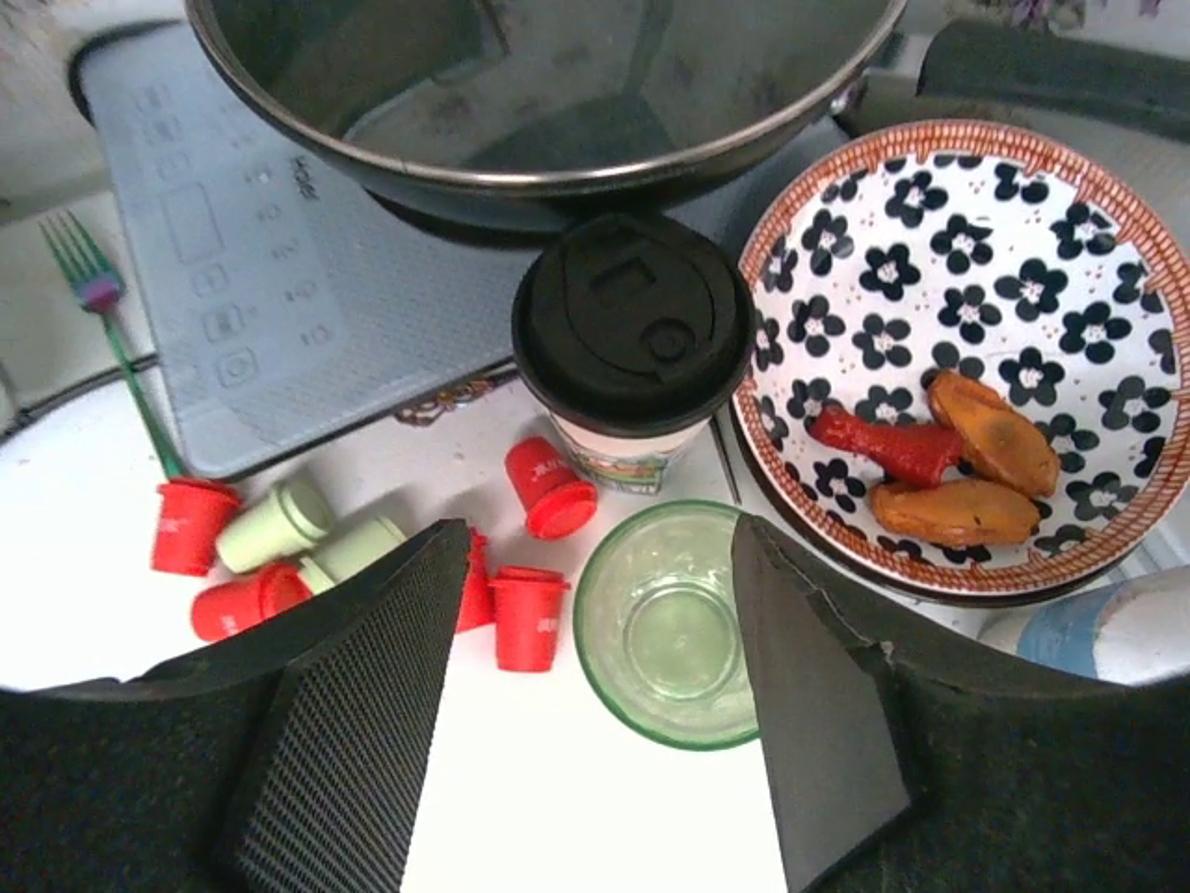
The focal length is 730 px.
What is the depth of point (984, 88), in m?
0.267
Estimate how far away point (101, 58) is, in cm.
40.3
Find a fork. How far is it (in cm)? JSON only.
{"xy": [97, 283], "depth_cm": 39.7}
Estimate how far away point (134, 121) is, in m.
0.387
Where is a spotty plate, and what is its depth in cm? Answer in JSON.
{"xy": [969, 246], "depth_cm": 34.1}
